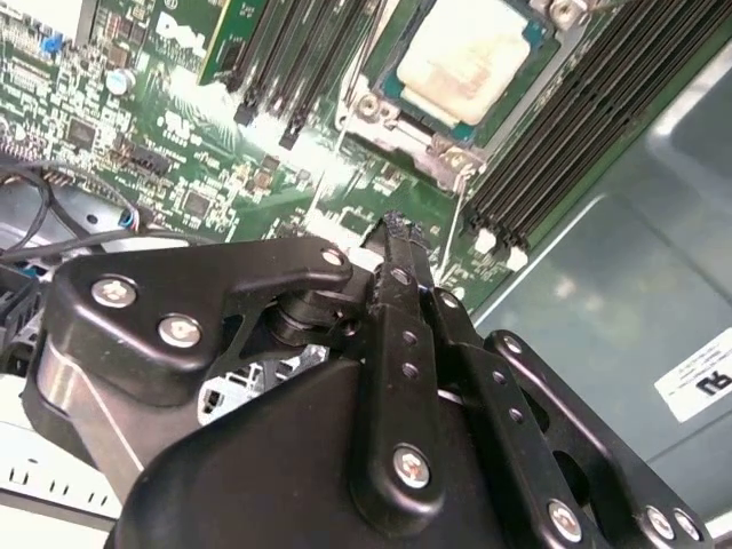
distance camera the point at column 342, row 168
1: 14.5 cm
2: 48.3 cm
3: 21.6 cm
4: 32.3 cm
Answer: 3
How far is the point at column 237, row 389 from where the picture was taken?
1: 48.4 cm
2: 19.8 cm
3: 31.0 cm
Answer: 2
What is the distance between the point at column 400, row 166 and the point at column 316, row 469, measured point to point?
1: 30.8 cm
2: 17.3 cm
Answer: 2
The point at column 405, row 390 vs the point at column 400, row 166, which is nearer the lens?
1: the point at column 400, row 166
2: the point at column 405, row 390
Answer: 2
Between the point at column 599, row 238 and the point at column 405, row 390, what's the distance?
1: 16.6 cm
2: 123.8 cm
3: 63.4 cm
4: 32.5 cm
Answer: 1
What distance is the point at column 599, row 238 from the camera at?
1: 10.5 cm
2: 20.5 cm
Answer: 2
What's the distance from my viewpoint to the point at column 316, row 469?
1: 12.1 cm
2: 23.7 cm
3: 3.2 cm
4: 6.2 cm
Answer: 4
